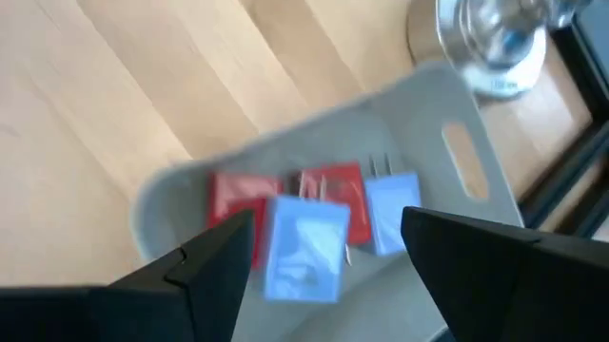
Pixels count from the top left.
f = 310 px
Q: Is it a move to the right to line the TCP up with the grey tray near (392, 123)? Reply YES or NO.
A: YES
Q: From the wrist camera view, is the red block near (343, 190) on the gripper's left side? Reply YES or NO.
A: NO
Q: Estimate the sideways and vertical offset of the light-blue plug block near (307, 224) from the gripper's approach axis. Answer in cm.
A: left by 0.8, then down by 3.4
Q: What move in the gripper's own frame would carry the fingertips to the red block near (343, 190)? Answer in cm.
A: right by 1.7, then down by 3.1, then forward by 9.5
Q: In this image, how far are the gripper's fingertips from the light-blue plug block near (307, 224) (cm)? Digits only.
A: 6.5
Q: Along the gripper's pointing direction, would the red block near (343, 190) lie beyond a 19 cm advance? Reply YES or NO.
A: NO
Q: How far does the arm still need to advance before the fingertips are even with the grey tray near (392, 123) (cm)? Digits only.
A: 15.6
